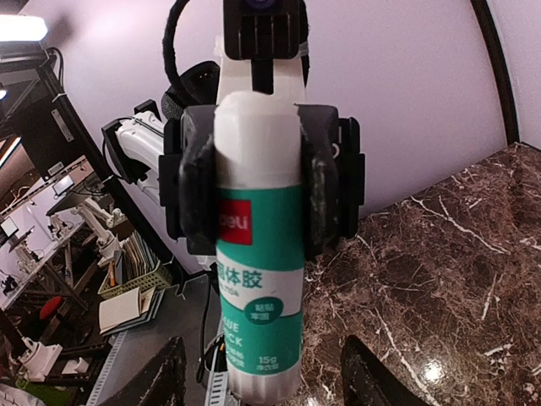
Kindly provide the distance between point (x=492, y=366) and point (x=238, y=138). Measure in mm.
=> 396 mm
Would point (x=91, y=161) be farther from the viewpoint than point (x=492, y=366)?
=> yes
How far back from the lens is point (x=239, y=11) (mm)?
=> 112 mm
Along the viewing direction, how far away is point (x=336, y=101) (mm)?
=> 578 mm
